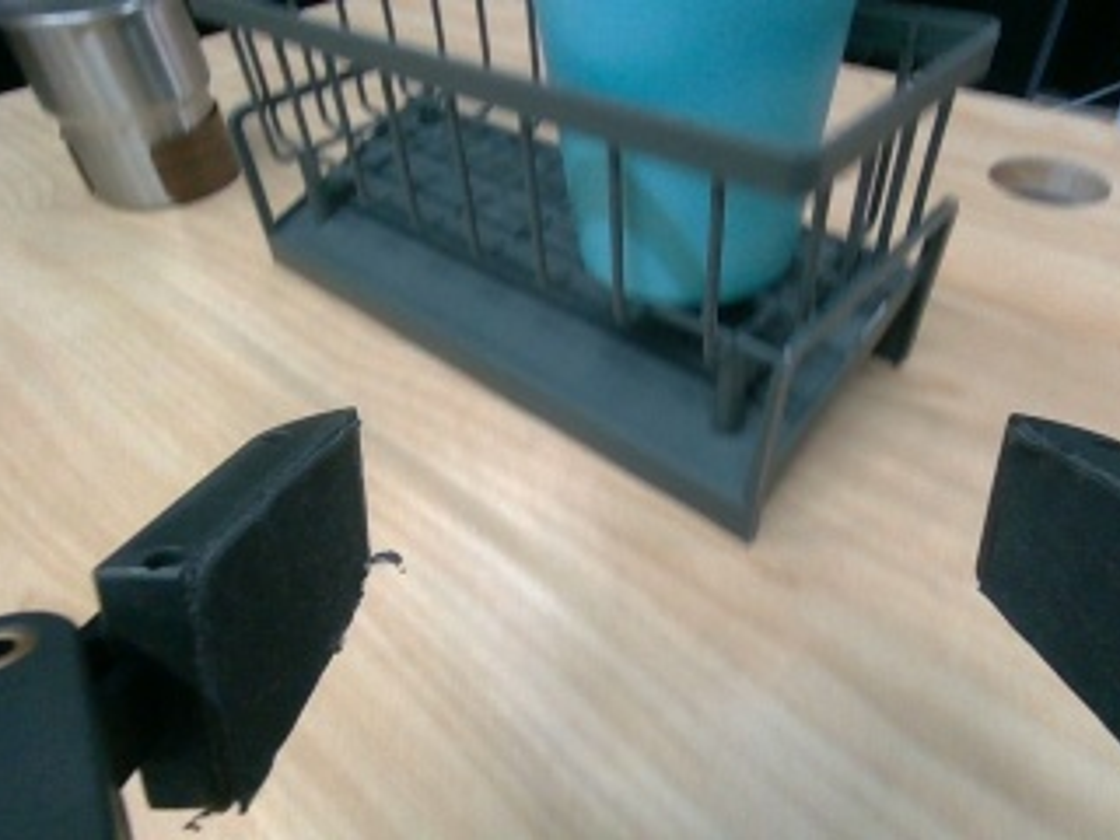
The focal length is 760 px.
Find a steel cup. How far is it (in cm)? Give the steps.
Location: (120, 96)
Edge pixels: (57, 122), (196, 42)
Span in pixels = √((196 − 57)² + (122 − 42)²) = 160 px
Real span ≈ 6.9 cm
Depth = focal length × real span / span in pixels = 760 × 6.9 / 160 = 32.8 cm
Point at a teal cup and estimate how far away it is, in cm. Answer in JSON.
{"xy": [698, 57], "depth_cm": 15.0}
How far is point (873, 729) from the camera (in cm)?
15.9
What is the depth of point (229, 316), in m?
0.284
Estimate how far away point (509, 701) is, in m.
0.167
